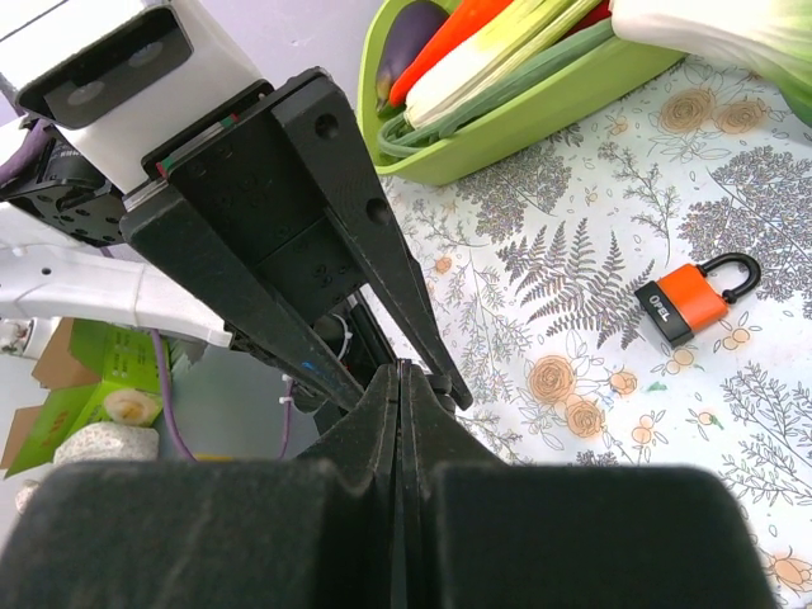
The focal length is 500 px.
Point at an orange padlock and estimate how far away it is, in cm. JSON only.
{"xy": [683, 305], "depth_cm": 32.9}
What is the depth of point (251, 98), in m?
0.158
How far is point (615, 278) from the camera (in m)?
0.389
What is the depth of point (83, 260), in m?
0.428
